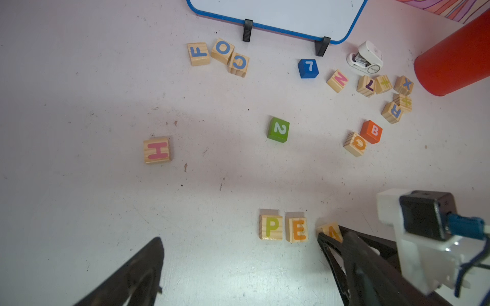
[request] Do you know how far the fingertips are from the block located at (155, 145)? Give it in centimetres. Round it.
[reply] Approx. 19 cm
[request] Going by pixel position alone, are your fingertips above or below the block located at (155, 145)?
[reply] Below
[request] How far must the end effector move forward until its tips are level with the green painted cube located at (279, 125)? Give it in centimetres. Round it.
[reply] Approx. 20 cm
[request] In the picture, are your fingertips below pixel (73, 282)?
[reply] No
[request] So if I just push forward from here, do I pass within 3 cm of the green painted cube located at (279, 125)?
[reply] No
